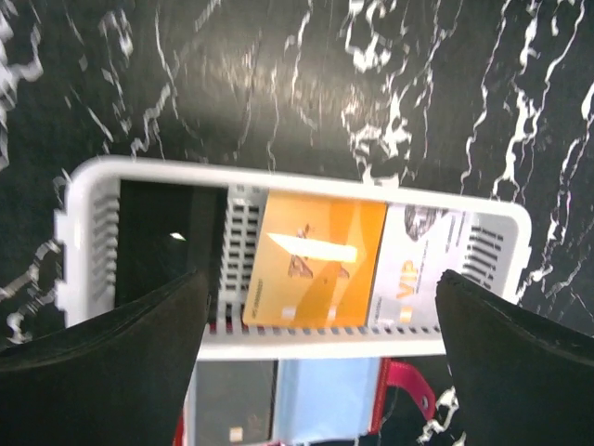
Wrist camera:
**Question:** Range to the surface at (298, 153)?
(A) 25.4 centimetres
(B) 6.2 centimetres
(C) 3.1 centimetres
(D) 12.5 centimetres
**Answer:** (A) 25.4 centimetres

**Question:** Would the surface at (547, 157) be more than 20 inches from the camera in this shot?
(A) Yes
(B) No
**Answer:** (B) No

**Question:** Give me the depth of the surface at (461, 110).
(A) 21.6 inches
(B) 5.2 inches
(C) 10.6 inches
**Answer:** (C) 10.6 inches

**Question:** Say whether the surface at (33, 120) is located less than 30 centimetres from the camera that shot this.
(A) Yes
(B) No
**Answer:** (A) Yes

